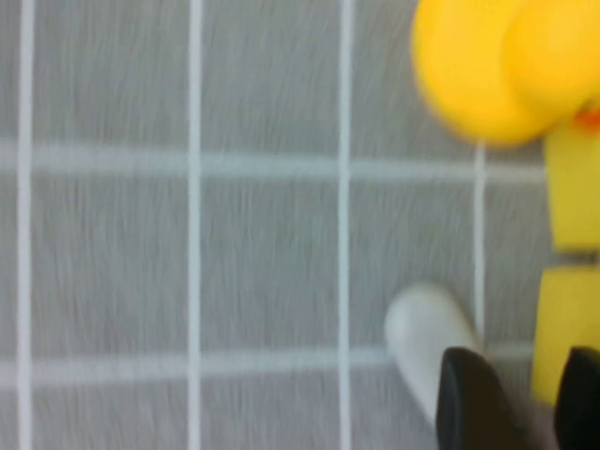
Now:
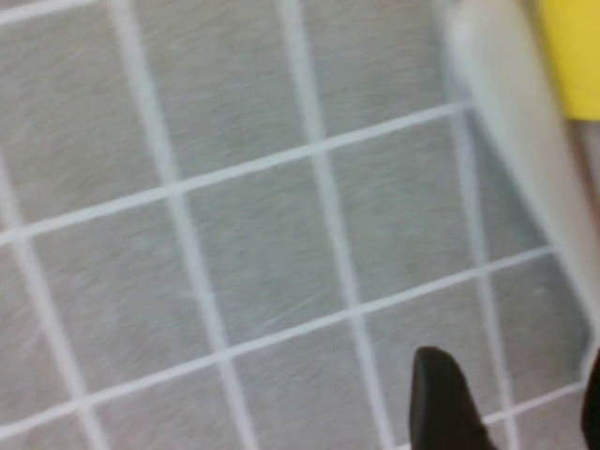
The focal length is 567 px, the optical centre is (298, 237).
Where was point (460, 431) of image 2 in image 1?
on the gripper
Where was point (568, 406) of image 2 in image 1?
out of view
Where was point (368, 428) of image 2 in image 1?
out of view
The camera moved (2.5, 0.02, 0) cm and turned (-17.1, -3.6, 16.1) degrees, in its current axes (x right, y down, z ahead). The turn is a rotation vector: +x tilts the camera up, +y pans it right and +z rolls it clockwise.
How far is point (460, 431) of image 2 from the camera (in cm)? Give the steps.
In image 1: it moves with the camera, so can't triangulate
Depth by eye: about 8.4 cm
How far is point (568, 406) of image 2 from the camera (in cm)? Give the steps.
In image 1: out of view, so can't triangulate
Depth by eye: about 18.5 cm
